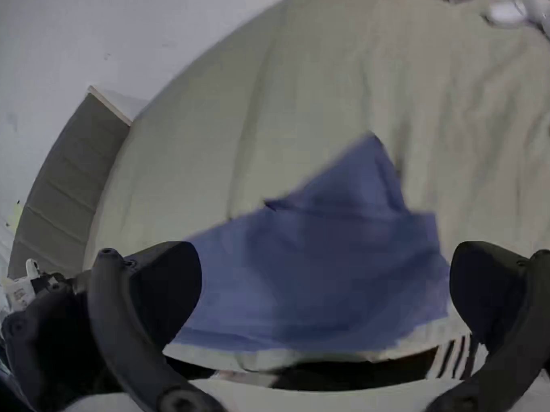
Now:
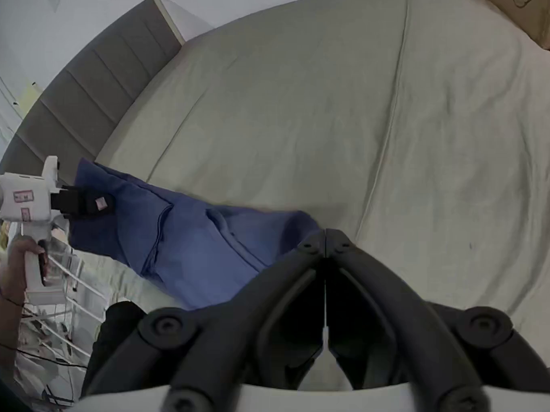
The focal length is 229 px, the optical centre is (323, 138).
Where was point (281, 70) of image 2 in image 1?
[188, 118]
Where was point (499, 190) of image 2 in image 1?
[334, 141]
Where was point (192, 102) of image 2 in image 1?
[138, 169]
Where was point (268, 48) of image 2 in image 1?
[181, 104]
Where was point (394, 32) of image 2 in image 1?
[264, 47]
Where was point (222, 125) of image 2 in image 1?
[155, 177]
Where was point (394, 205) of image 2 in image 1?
[247, 188]
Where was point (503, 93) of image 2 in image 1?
[346, 53]
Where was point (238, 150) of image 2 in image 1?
[163, 191]
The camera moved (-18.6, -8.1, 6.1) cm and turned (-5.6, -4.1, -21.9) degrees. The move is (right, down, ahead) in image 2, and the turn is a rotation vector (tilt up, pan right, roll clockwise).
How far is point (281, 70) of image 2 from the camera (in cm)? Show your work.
In image 1: (188, 118)
Lens distortion: too large to triangulate
Depth ≈ 52.7 cm
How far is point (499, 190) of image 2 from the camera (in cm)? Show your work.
In image 1: (334, 141)
Lens distortion: too large to triangulate
Depth ≈ 23.1 cm
